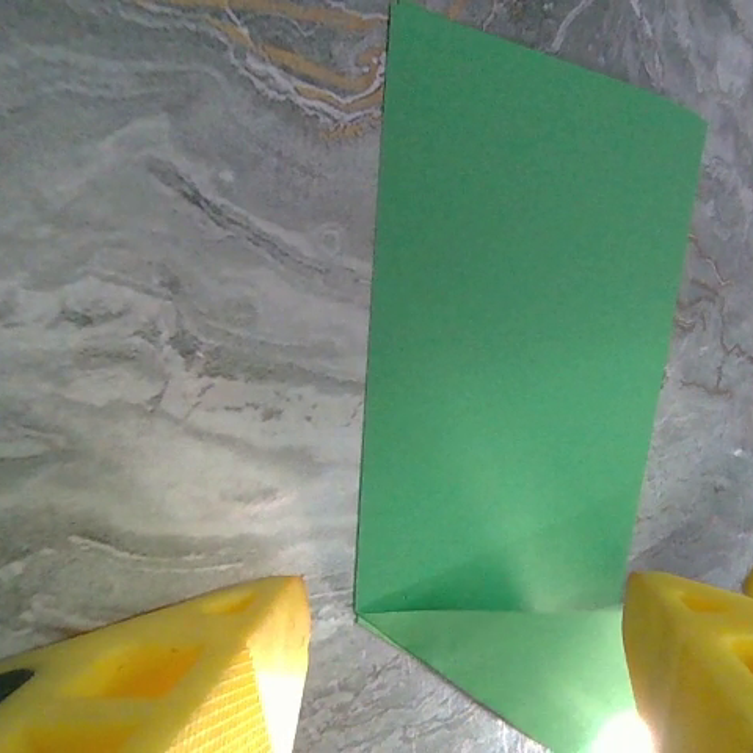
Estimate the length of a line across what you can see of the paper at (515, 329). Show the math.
Real size ≈ 13.7 cm
Opposite edges: (469, 694), (550, 58)
Size in pixels = sqrt((550 - 469)^2 + (694 - 58)^2) = 641 px
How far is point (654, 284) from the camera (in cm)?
16.1
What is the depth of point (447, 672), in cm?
13.5
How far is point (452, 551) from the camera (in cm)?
12.6
